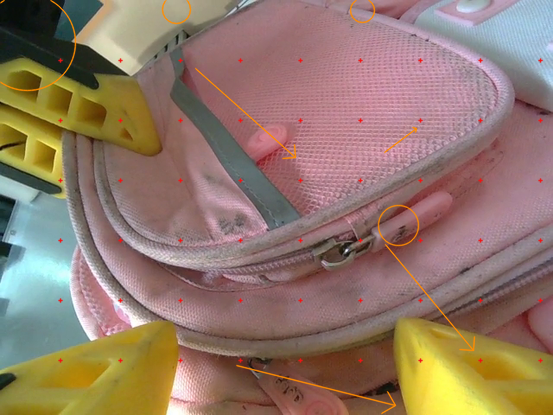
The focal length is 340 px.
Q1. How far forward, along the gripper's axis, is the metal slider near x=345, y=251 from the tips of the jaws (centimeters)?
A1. approx. 0.6 centimeters

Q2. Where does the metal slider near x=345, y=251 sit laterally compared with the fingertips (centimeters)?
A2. right: 1.6 centimeters

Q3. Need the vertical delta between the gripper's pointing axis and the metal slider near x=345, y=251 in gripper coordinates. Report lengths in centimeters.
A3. up: 2.4 centimeters

